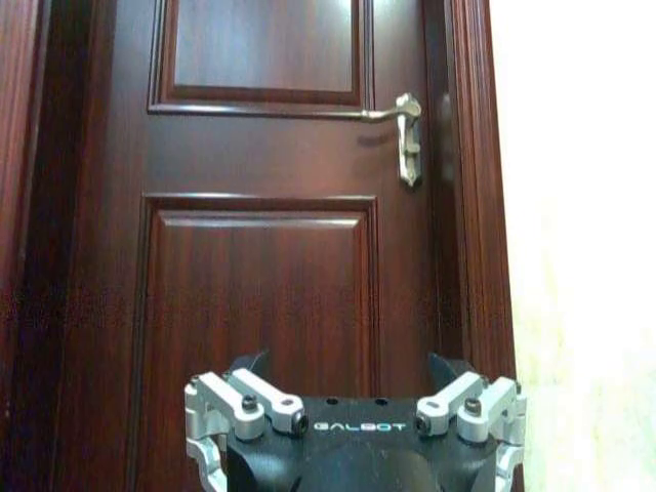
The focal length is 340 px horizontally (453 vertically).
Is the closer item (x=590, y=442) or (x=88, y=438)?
(x=590, y=442)

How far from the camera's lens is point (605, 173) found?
0.534 meters

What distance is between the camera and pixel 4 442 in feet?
1.467

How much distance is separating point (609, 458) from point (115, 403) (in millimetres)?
769

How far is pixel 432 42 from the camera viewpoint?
652 mm

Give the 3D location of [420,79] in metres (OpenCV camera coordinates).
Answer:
(0.178, -0.257, 0.671)

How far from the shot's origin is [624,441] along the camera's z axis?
0.487 m

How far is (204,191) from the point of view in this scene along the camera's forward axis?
0.606 metres

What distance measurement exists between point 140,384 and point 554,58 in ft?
2.648

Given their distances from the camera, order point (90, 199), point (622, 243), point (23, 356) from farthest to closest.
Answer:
point (90, 199), point (622, 243), point (23, 356)

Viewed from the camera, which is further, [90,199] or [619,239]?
[90,199]

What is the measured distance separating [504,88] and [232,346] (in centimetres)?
57.0

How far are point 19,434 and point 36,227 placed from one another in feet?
0.729

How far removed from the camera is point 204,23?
649 millimetres

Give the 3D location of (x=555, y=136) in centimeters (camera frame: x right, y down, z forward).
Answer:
(36.2, -13.7, 53.8)

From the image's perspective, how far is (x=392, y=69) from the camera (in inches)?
26.36

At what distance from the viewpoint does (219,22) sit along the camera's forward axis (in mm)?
652

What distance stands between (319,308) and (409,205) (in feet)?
0.736

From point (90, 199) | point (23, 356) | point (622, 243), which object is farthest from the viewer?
point (90, 199)

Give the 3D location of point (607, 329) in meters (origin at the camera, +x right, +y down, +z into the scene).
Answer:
(0.420, 0.093, 0.505)

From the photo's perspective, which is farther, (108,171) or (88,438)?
(108,171)

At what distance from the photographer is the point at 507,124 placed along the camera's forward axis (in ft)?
1.797

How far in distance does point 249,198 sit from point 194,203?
0.099 metres
